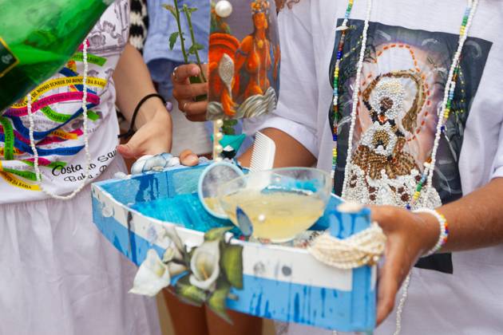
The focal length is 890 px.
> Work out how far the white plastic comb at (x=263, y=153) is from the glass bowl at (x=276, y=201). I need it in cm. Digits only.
15.7
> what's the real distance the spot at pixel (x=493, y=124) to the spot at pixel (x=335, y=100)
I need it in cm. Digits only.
22.3
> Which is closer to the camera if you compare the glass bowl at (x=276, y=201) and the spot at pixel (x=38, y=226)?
glass bowl at (x=276, y=201)
